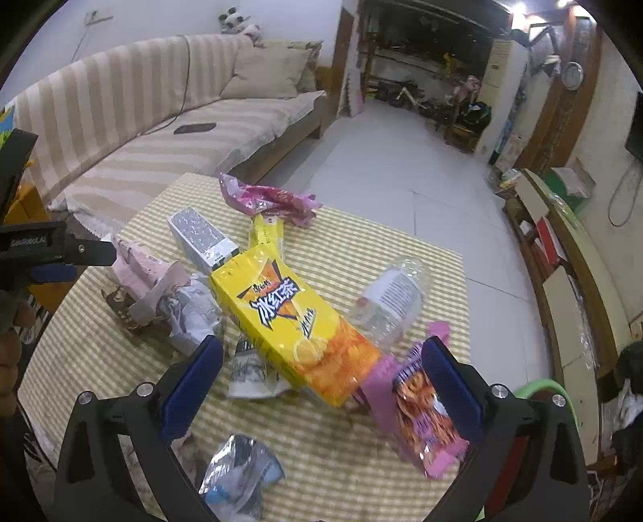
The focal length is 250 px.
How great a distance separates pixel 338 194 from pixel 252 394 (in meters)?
1.17

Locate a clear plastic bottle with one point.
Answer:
(394, 297)

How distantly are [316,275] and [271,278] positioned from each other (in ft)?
0.38

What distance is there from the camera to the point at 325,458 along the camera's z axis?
0.557 ft

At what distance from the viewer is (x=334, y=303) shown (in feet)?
0.90

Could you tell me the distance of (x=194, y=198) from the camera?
1.191 feet

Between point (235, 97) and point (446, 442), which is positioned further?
point (235, 97)

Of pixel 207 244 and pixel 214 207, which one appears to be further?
pixel 214 207

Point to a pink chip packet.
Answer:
[422,422]

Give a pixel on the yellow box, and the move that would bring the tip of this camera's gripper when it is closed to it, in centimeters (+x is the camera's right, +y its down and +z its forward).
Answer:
(293,321), offset (-2.1, -0.1, 4.1)

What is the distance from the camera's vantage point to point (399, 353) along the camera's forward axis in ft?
0.81

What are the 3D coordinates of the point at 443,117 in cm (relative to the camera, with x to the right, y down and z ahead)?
(168.2, -212.6, 264.4)

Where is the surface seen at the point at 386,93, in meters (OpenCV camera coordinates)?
(1.081, -2.982, 3.286)

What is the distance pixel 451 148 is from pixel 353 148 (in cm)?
141.0

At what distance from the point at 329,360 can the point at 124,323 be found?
219mm

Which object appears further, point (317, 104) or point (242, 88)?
point (317, 104)

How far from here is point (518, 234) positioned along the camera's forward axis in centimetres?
128.8

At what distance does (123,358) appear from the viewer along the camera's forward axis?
0.19 metres

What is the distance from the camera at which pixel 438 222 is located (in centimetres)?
120.4

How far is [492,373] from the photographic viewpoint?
0.69m

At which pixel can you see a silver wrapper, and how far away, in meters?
[241, 474], 0.116 meters
